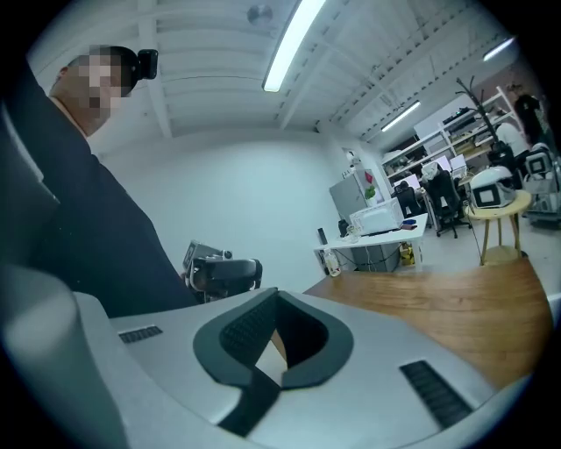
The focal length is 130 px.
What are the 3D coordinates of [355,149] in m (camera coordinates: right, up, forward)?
(1.634, 1.544, 2.352)

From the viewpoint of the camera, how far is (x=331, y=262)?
778 mm

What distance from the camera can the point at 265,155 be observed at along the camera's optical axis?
1.739 m

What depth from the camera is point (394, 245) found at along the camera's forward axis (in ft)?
5.160

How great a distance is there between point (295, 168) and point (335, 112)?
5.542 ft

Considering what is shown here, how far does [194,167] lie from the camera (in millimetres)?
1362

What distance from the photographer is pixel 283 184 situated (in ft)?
5.687

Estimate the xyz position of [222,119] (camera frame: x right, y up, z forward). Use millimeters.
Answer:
(-808, 1504, 1564)

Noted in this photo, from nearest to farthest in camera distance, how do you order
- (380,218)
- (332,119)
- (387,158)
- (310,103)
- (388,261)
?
(380,218), (388,261), (310,103), (332,119), (387,158)

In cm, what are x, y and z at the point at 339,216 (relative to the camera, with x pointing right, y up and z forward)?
(97.7, 10.6, 198.1)

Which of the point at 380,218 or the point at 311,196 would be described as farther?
the point at 311,196

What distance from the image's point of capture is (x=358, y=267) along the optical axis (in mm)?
1852

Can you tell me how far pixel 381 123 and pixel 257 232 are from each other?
4368 millimetres

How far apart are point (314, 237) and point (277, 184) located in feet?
2.784

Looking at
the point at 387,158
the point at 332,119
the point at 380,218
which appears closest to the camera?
the point at 380,218

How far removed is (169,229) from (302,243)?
152.4cm

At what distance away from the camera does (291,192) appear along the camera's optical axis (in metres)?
1.748

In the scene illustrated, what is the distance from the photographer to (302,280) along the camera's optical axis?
5.025ft

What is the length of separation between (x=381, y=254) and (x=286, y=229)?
1.339m

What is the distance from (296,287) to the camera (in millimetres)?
1486

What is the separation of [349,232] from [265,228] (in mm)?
903

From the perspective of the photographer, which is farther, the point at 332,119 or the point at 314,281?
the point at 332,119

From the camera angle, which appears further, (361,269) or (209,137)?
(361,269)
